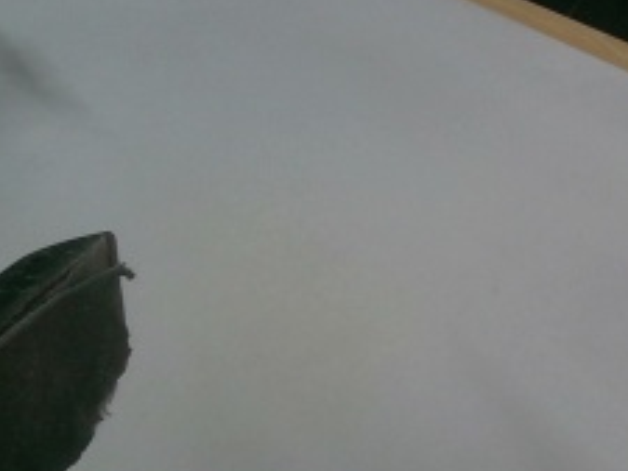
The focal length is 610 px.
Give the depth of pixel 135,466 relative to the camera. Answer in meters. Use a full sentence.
The camera sees pixel 135,466 at a depth of 0.199 meters.
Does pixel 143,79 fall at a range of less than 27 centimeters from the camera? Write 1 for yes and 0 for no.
0
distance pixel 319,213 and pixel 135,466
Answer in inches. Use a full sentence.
Pixel 135,466 lies at a distance from pixel 319,213 of about 5.5 inches.
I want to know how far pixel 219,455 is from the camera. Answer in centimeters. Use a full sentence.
Pixel 219,455 has a depth from the camera of 20.1 centimeters.
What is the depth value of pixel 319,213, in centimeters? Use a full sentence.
The range from the camera to pixel 319,213 is 29.4 centimeters.
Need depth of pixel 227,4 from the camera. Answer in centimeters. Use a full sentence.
Pixel 227,4 sits 47.9 centimeters from the camera.
